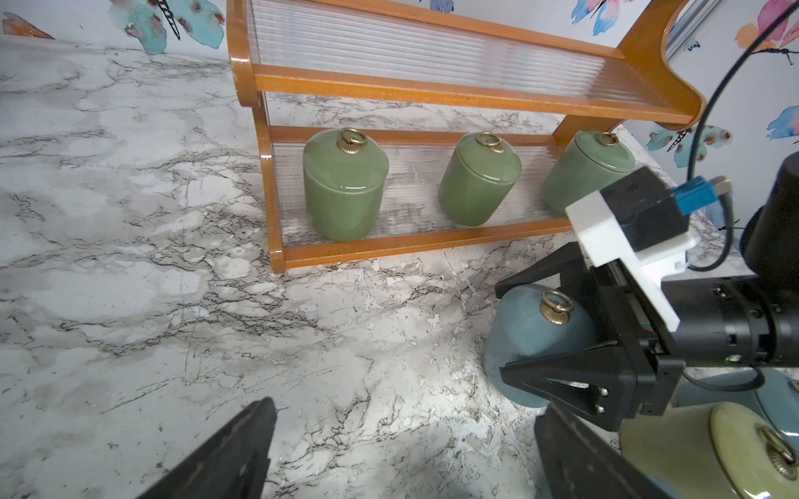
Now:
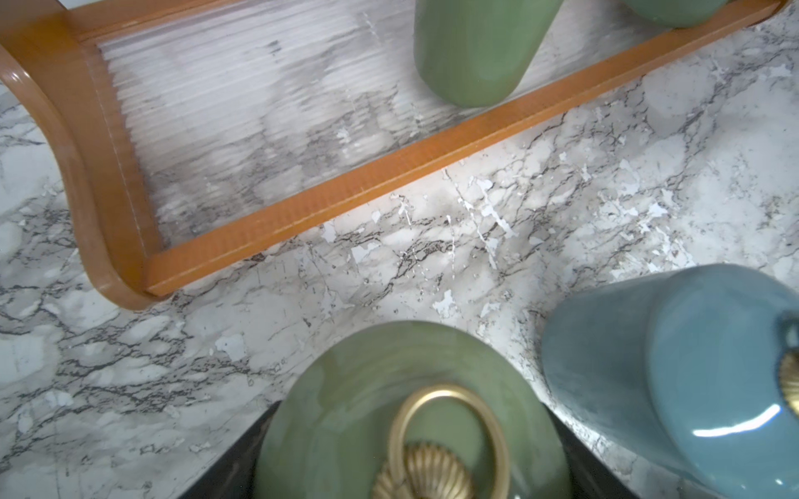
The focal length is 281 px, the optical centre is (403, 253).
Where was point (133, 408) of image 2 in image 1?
[243, 329]
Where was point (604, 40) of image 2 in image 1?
[534, 212]
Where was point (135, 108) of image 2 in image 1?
[283, 176]
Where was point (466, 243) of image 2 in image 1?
[450, 292]
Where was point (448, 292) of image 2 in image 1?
[437, 315]
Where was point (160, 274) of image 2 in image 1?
[293, 256]
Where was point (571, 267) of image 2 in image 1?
hidden
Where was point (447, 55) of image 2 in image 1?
[455, 197]
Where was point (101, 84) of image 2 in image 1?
[274, 161]
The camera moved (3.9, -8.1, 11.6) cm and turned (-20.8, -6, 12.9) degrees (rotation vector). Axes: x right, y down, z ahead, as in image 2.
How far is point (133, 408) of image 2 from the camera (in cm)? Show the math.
In image 1: (243, 329)
Lens distortion: small, but non-square pixels can throw off triangulation
Depth ≈ 14.8 cm
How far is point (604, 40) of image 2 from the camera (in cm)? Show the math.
In image 1: (534, 212)
Lens distortion: small, but non-square pixels can throw off triangulation
Depth ≈ 22.4 cm
